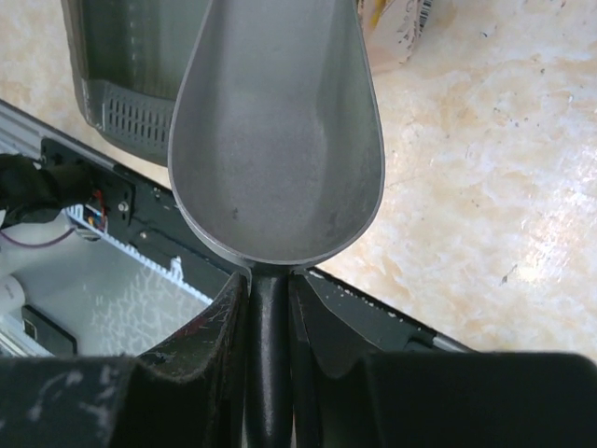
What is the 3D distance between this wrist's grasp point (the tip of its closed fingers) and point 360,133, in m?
0.070

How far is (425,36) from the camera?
350 millimetres

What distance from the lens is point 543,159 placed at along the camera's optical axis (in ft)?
1.117

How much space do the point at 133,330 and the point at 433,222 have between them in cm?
51.8

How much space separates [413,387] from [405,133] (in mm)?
375

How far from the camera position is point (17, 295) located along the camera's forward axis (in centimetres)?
77.5

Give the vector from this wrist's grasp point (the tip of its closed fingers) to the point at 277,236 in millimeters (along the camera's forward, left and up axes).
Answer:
(6, -1, 17)

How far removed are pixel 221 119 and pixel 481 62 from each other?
26.6 cm

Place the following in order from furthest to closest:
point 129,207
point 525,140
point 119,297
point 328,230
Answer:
point 119,297 > point 129,207 > point 525,140 > point 328,230

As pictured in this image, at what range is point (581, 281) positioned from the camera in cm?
35.6

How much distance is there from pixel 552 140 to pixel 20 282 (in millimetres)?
911

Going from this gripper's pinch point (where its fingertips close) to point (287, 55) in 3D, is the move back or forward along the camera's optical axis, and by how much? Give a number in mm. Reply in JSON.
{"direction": "forward", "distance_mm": 30}

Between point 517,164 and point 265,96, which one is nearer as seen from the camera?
point 265,96

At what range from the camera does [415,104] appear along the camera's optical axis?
371 millimetres

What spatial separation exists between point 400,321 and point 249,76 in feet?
1.129

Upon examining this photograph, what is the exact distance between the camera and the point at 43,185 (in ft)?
1.669

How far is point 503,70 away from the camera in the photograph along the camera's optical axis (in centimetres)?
33.4

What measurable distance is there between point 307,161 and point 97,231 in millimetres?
559

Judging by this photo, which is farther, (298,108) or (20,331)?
(20,331)

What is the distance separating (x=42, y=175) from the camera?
0.522 m

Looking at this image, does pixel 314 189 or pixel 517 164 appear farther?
pixel 517 164

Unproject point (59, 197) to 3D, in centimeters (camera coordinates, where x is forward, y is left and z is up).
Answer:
(53.7, 32.8, 3.6)

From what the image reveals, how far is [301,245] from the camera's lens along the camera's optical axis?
0.492 feet

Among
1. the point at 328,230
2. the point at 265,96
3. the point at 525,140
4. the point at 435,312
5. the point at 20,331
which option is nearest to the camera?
the point at 328,230

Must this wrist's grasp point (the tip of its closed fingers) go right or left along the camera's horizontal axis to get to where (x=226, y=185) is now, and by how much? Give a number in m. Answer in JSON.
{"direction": "left", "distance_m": 0.020}

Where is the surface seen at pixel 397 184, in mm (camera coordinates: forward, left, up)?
(401, -97, 39)

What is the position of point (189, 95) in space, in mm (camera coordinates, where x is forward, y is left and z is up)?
(158, 43, 51)
